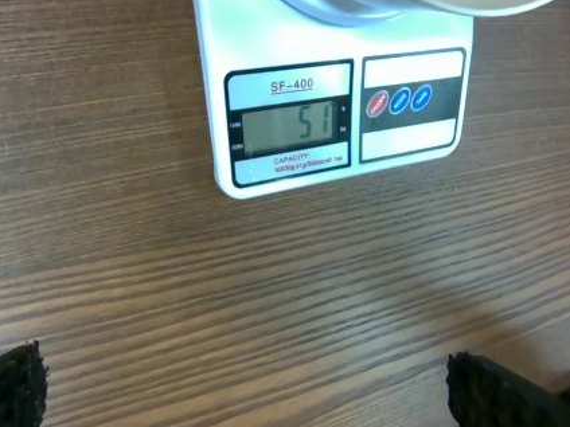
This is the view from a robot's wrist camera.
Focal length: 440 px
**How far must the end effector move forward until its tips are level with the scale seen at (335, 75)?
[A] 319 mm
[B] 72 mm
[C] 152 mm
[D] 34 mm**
[C] 152 mm

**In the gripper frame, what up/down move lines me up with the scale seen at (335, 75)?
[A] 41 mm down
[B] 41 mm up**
[B] 41 mm up

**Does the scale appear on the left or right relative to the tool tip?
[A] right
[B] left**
[A] right

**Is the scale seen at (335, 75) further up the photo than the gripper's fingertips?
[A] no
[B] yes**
[B] yes

